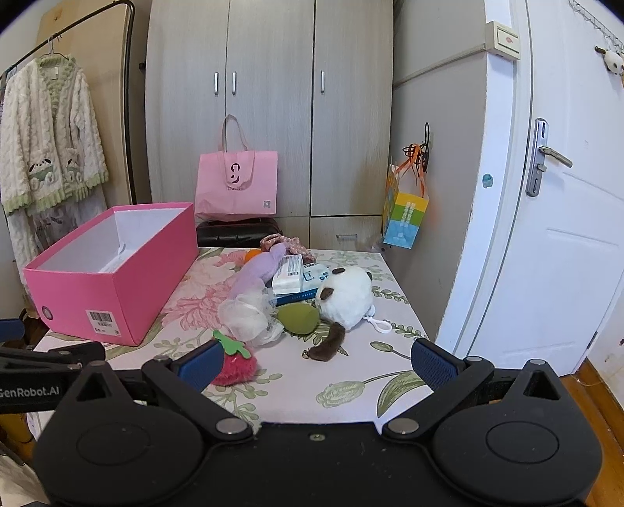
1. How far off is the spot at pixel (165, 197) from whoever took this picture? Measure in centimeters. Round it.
I'd estimate 110 centimeters.
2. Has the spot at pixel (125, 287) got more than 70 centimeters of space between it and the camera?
Nope
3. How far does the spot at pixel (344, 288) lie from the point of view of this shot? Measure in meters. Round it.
About 0.36 meters from the camera.
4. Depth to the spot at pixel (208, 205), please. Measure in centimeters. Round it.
I'd estimate 102 centimeters.
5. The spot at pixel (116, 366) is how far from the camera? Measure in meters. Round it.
It's about 0.28 meters away.
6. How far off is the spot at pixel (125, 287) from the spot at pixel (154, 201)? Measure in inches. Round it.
About 39 inches.
